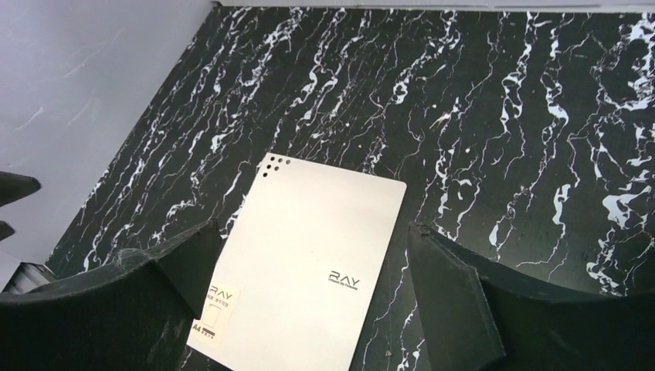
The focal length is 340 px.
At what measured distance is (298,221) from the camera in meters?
0.50

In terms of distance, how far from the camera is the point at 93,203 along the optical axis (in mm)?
691

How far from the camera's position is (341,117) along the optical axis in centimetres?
55.4

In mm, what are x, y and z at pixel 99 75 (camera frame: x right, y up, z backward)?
(-487, 241, -704)

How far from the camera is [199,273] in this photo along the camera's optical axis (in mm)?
125

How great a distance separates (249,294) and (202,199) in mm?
209

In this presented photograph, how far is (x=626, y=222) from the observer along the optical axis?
361 mm

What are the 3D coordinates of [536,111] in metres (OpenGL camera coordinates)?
(0.279, 0.104, -0.445)

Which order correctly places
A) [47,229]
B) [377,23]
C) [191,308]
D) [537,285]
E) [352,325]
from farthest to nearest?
1. [47,229]
2. [377,23]
3. [352,325]
4. [191,308]
5. [537,285]

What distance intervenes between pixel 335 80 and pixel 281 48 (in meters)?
0.17

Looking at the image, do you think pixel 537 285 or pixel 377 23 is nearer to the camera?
pixel 537 285

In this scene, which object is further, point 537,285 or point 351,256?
point 351,256

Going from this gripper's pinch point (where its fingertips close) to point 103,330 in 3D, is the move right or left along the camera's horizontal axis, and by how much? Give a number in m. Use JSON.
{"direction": "left", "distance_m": 0.040}

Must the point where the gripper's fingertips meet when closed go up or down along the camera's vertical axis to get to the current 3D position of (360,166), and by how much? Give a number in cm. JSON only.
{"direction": "up", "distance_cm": 5.1}

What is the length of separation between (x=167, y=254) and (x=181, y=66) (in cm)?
80.3

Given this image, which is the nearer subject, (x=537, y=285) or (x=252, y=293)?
(x=537, y=285)

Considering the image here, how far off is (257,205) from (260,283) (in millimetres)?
126

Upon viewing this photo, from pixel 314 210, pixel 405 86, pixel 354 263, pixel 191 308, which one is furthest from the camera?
pixel 405 86

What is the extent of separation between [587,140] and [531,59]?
14.8 cm

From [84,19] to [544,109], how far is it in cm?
83.3

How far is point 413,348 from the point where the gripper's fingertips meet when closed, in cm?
30.6

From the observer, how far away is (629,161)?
38.3 centimetres

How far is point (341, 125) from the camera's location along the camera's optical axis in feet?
1.80

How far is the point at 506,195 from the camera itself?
415 mm

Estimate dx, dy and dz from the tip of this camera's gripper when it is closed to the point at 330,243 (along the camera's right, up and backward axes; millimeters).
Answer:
(11, -57, -317)

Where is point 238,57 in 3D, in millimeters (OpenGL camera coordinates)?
(-194, 283, -719)

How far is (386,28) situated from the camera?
23.74 inches
